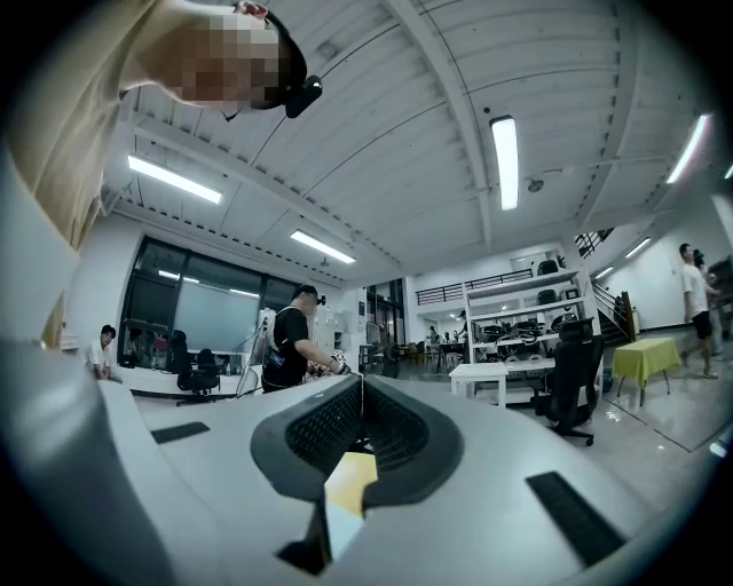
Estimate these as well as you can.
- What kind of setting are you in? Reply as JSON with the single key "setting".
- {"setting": "large indoor workspace"}
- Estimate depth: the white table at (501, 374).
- 4.4 ft
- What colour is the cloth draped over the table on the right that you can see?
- The cloth on that table is yellow-green.
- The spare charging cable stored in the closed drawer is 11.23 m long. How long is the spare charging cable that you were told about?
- The spare charging cable is 11.23 m long.
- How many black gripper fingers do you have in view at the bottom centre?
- You have two black gripper fingers in view.
